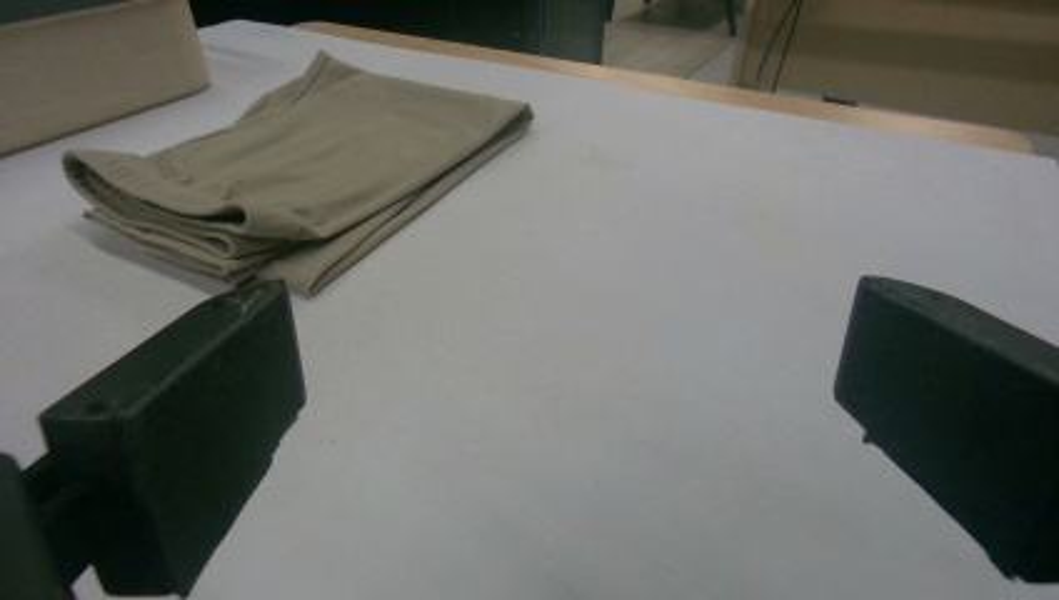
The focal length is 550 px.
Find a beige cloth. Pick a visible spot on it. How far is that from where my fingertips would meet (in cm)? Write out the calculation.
Where the fingertips would meet: at (571, 331), depth ~ 11.2 cm
Beige cloth: at (303, 183), depth ~ 31.2 cm
Forward = object depth - fingertip depth = 31.2 - 11.2 = 20.0 cm
Right of the fingertips ~ -13.8 cm
Down from the fingertips ~ -7.3 cm
Total distance = sqrt(forward**2 + right**2 + down**2) = sqrt(20.0**2 + (-13.8)**2 + (-7.3)**2) = 25.4 cm
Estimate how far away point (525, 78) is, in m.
0.478
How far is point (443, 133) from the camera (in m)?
0.356
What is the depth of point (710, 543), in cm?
15.5
